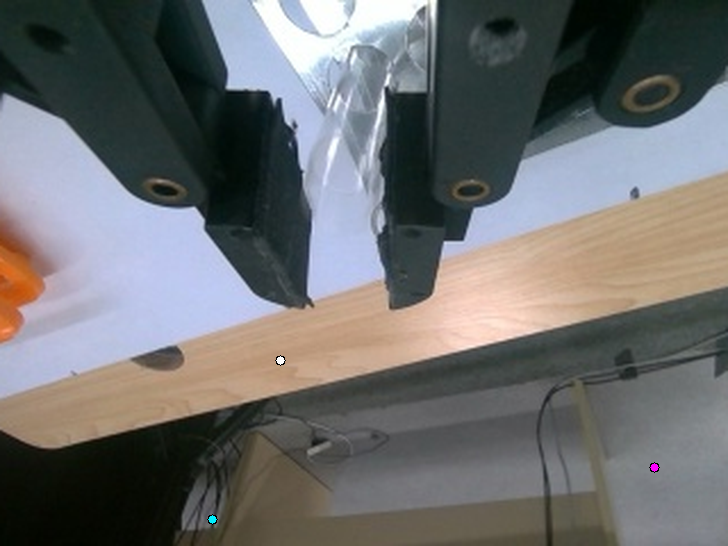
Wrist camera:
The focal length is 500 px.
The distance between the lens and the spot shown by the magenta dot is 1.80 m.
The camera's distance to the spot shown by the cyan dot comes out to 1.65 m.
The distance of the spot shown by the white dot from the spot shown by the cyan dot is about 1.53 m.
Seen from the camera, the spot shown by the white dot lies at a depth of 0.38 m.
